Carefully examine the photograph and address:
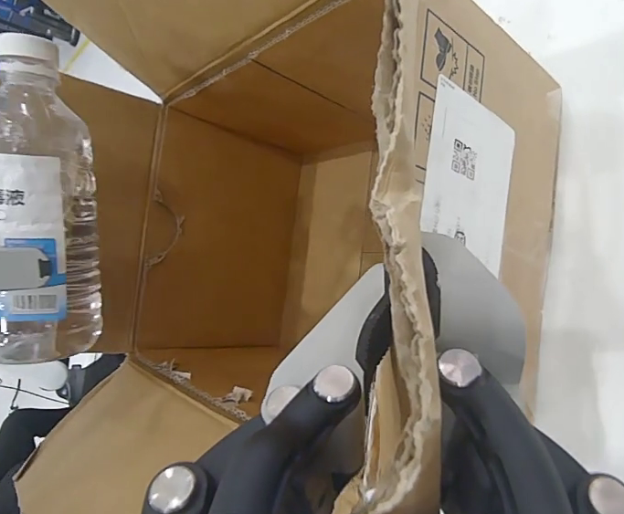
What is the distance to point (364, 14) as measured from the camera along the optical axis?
25.6 centimetres

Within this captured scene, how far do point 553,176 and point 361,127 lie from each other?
20.3 centimetres

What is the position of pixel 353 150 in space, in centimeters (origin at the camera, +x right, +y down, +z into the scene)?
(3.8, -10.8, 45.1)

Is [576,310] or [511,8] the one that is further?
[511,8]

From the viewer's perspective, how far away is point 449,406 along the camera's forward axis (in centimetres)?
8.3

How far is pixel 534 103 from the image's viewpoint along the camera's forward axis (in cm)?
23.5

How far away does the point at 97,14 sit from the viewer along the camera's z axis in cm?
35.5

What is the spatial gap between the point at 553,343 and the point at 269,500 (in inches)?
10.31

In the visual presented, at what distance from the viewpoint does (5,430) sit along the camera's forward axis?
2.136 metres

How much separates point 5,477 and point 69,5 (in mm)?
2264

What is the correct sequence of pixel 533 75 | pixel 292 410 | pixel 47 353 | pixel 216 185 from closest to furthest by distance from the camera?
1. pixel 292 410
2. pixel 533 75
3. pixel 47 353
4. pixel 216 185

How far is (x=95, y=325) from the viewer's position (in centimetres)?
29.8

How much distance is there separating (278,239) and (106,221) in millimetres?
159

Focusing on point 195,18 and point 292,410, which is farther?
point 195,18

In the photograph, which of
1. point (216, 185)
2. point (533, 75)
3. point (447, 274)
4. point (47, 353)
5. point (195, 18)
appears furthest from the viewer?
point (216, 185)

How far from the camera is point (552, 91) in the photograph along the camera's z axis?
26.4cm

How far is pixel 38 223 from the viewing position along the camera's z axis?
0.870ft

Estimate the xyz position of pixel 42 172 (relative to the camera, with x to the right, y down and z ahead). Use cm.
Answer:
(-14.5, -4.6, 26.5)

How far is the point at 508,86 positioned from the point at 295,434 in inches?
8.18

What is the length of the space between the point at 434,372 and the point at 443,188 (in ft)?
0.363

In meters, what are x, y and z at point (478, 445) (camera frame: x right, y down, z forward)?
(0.029, 0.035, 0.075)

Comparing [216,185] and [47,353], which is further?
[216,185]

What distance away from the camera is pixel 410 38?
0.323 feet
